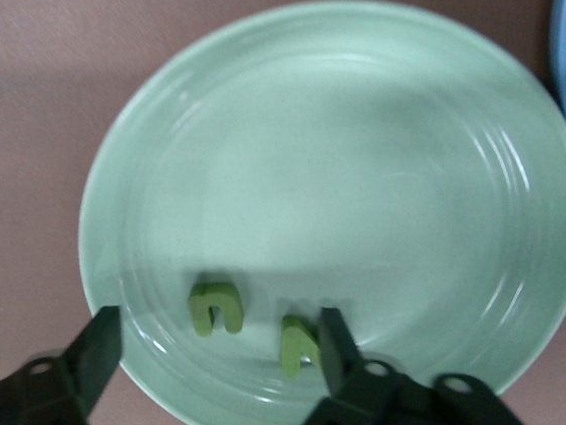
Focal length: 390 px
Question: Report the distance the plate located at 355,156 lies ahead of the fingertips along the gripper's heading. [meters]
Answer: 0.007

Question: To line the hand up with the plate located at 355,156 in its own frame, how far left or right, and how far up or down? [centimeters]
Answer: 5.7 right, 7.4 up

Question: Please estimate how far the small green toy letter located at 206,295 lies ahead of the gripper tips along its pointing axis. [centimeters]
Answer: 1.7

